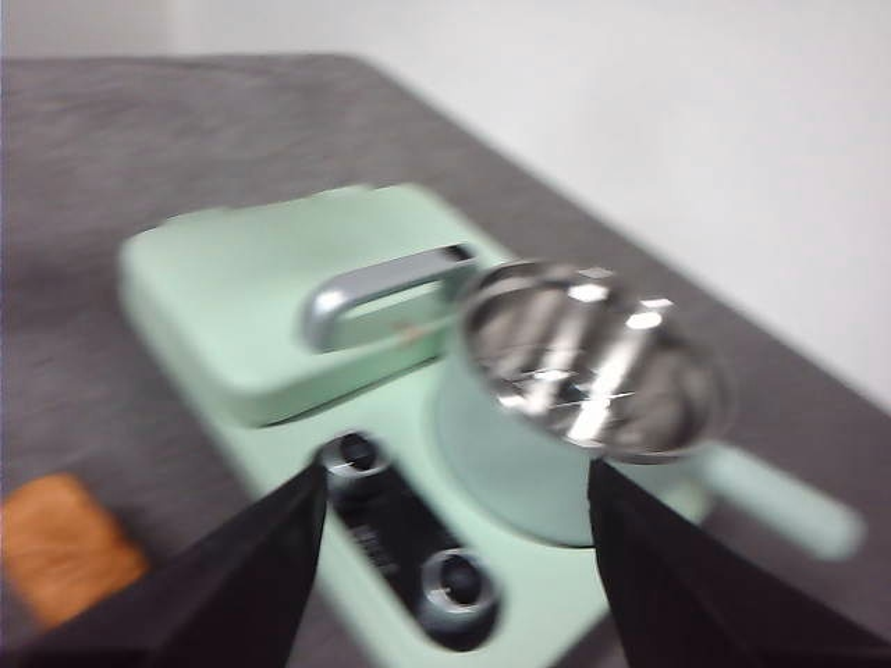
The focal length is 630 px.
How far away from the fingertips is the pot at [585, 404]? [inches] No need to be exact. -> approx. 12 inches
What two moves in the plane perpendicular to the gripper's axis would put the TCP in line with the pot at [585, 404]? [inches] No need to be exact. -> right: 3 inches / down: 5 inches
